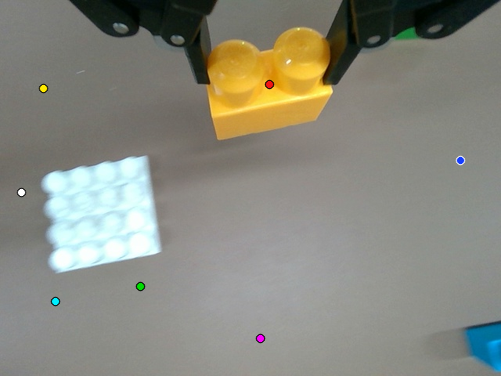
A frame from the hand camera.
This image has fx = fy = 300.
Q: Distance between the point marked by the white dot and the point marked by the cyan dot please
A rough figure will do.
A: approximately 0.15 m
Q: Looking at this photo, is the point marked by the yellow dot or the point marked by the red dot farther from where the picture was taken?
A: the point marked by the yellow dot
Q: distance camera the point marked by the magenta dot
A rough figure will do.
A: approximately 0.36 m
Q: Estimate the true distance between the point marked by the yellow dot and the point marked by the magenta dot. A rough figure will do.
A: approximately 0.44 m
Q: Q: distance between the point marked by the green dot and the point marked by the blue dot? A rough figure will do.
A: approximately 0.45 m
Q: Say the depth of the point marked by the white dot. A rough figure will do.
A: approximately 0.39 m
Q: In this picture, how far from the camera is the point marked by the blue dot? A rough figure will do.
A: approximately 0.40 m
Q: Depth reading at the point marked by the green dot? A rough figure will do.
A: approximately 0.37 m
